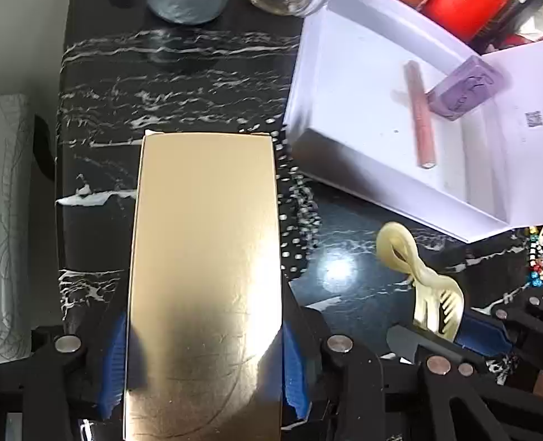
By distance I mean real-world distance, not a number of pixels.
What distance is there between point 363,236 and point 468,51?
11.02 inches

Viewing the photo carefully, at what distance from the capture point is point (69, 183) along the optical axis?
209mm

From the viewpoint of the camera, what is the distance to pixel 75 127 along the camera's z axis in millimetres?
219

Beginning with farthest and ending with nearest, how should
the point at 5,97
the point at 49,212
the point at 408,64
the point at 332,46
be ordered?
the point at 49,212, the point at 5,97, the point at 408,64, the point at 332,46

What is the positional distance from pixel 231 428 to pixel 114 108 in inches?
9.20

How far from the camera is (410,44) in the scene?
35.5 centimetres

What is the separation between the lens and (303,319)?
3.79 inches

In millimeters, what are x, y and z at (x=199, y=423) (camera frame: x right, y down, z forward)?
(-17, 58, 85)

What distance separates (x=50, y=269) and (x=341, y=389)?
933 mm

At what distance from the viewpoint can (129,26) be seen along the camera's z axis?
0.256m

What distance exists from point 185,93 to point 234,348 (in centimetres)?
22.1

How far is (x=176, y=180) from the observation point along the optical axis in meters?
0.104

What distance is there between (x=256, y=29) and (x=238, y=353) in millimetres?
304

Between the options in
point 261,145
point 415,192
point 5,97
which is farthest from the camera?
point 5,97

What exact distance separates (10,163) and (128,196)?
399 mm

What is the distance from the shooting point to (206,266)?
0.321ft

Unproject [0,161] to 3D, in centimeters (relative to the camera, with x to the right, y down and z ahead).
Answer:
(-43.9, -9.1, 43.0)

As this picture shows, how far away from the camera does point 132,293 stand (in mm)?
91

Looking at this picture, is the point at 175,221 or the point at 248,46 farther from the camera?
the point at 248,46

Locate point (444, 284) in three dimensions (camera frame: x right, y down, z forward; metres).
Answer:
(0.077, 0.029, 0.136)

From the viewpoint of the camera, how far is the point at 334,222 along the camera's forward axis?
0.884 feet

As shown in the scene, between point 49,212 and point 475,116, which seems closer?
point 475,116
